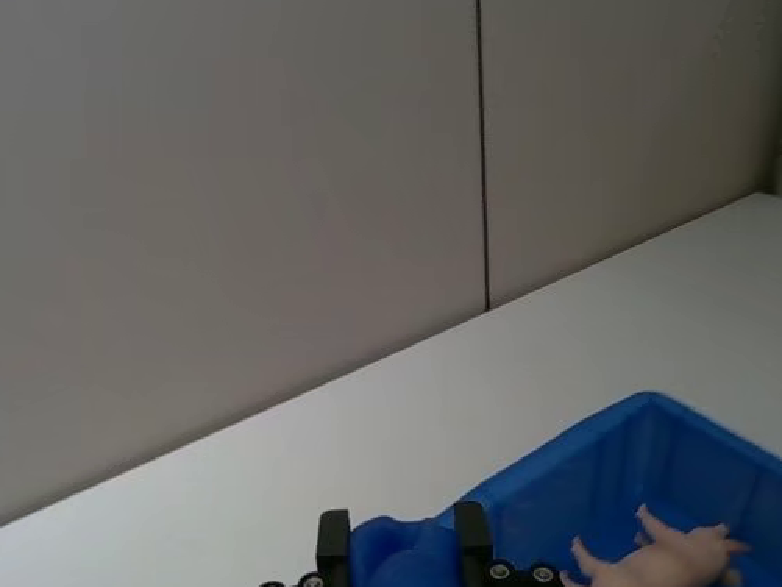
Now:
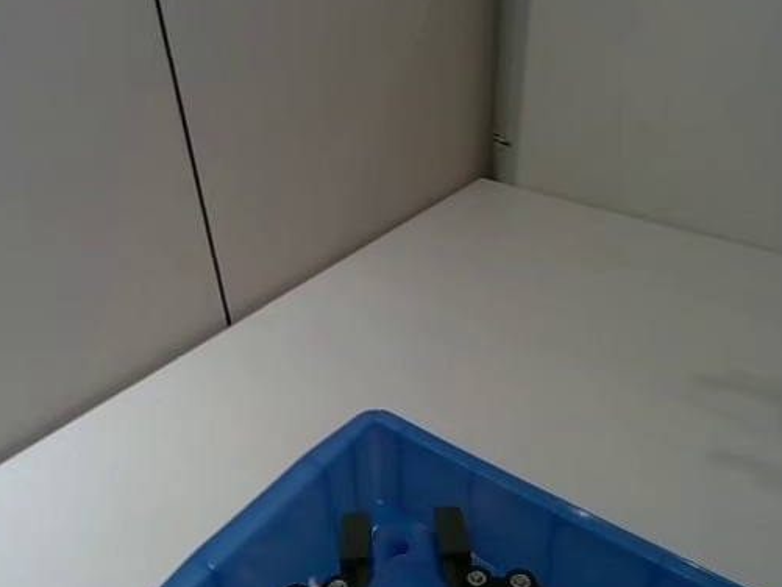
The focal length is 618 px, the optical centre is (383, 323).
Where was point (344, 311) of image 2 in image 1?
[603, 309]
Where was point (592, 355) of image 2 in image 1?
out of view
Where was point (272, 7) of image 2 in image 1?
[572, 8]
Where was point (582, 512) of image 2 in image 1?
out of view
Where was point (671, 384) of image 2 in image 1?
out of view
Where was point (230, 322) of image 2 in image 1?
[489, 307]
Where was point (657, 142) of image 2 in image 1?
out of view
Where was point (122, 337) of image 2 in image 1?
[399, 306]
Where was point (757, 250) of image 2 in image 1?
out of view
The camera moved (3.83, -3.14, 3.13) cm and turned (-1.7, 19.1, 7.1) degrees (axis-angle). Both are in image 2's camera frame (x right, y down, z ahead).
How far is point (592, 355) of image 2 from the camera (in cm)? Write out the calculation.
Match in image 1: out of view, so can't triangulate
Depth ≈ 49.6 cm
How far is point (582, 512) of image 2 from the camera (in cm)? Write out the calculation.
Match in image 1: out of view, so can't triangulate
Depth ≈ 28.5 cm
